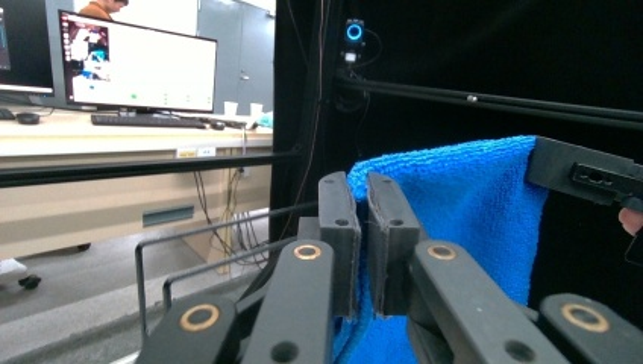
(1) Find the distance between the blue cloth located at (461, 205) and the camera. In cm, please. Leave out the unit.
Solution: 16.6
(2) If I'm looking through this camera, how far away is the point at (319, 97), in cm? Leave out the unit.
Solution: 130.5
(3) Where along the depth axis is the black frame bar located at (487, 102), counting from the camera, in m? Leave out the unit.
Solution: 0.968
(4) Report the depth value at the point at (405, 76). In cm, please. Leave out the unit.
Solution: 122.3
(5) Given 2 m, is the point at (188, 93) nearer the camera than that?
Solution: yep
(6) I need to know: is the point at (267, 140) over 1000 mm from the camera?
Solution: yep
